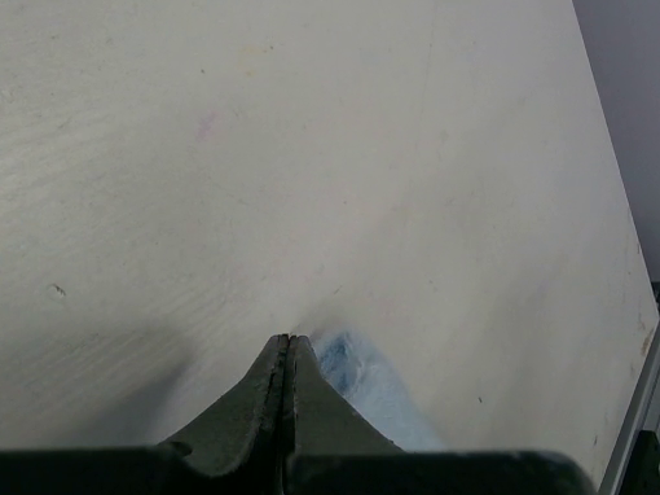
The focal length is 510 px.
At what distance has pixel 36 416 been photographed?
13.2cm

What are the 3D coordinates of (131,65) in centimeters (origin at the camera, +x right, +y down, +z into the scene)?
(-6.3, -5.8, 15.9)

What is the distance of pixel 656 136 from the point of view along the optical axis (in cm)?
49.4

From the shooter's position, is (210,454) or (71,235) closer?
(210,454)

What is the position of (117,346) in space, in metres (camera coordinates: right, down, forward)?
(-0.064, 0.030, 0.148)

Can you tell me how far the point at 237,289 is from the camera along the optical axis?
178 mm

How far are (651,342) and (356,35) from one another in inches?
17.21

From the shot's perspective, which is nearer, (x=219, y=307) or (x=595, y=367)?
(x=219, y=307)

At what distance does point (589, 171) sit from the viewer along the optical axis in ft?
1.35

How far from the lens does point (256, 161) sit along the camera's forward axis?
0.19m

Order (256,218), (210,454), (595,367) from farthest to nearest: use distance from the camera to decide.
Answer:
(595,367)
(256,218)
(210,454)

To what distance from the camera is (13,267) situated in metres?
0.13

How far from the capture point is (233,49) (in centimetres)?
18.6

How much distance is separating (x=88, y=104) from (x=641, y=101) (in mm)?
508

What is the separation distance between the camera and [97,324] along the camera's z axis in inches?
5.70

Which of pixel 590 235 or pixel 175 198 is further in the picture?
pixel 590 235

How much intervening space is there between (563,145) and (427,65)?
0.17 m

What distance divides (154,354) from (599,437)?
14.47 inches

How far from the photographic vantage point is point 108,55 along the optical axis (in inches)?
6.07

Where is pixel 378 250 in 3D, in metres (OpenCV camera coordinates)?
(0.022, 0.002, 0.231)

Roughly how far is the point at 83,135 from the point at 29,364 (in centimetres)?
6.7

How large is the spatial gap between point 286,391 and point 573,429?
0.33m

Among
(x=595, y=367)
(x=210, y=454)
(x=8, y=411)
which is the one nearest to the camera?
(x=210, y=454)
